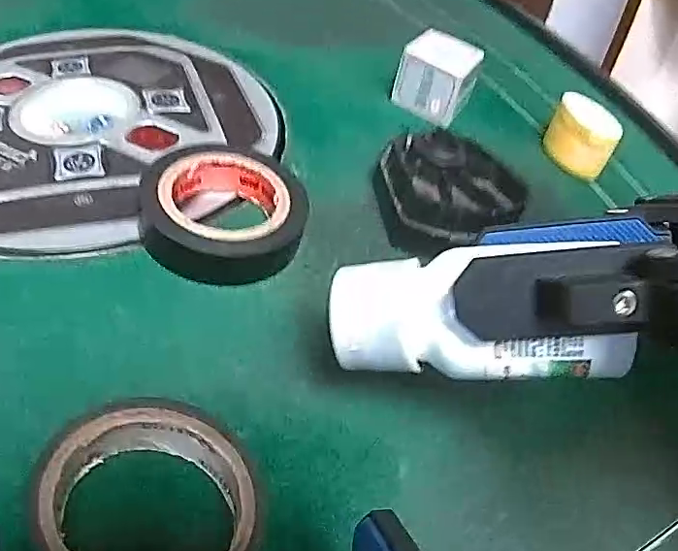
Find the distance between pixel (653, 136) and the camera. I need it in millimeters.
about 410 mm
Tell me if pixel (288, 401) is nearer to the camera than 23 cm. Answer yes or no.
yes
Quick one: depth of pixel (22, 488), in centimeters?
about 13.4 cm
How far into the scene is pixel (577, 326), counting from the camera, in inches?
about 4.8 in
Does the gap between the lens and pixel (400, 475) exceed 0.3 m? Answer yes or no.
no
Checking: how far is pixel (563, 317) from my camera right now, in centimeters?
about 12.2 cm
